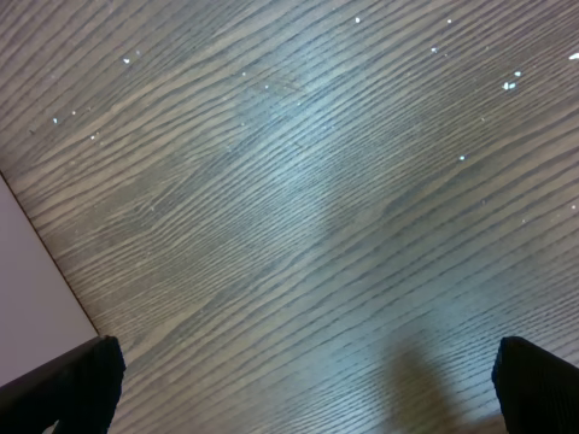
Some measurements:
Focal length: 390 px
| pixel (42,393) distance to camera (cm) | 7.0 |
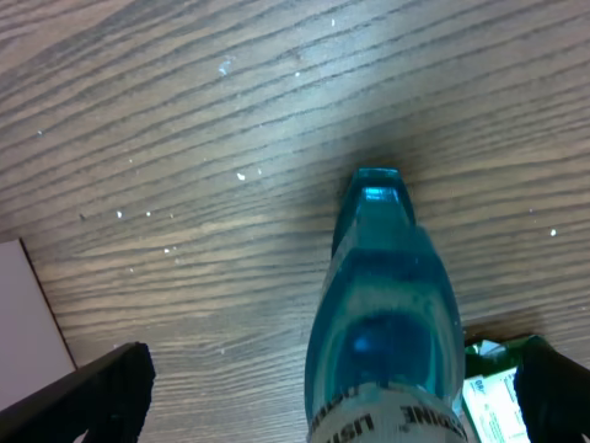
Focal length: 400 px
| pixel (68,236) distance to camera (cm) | 24.7 |
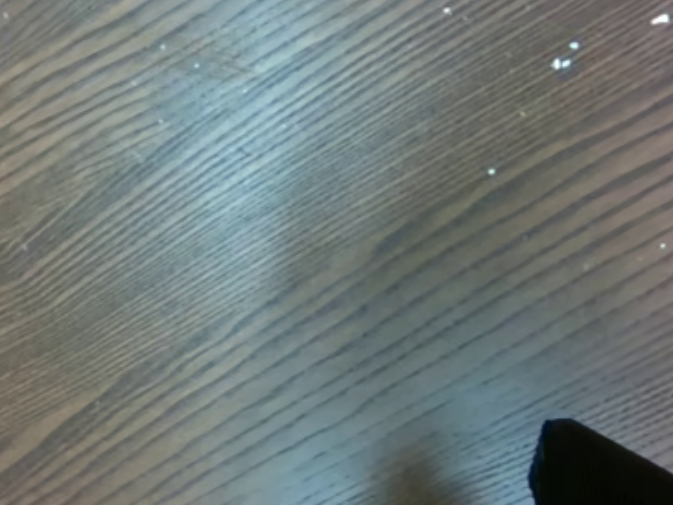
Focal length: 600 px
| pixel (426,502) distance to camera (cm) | 31.5 |
